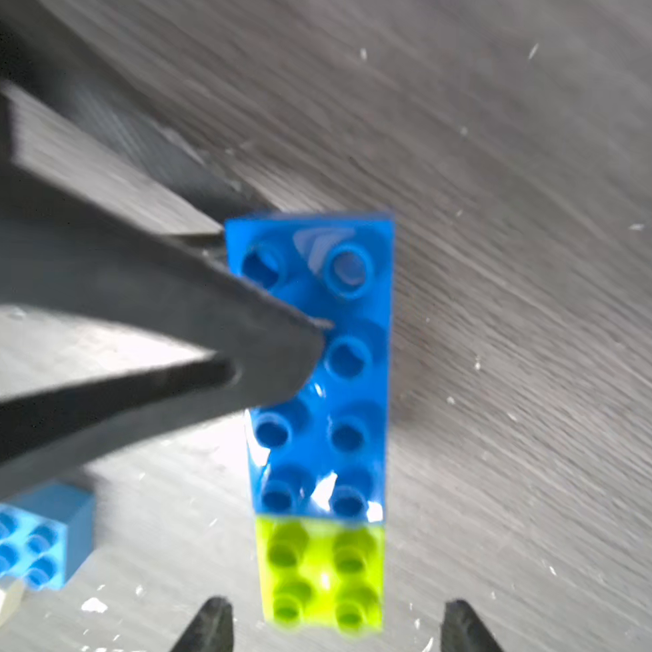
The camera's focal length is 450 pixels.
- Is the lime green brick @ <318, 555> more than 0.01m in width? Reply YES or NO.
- YES
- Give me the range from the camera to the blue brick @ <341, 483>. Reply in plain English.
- The distance between the lens and the blue brick @ <341, 483> is 0.098m.
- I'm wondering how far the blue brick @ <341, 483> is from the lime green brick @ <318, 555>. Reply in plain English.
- The distance from the lime green brick @ <318, 555> to the blue brick @ <341, 483> is 0.020m.
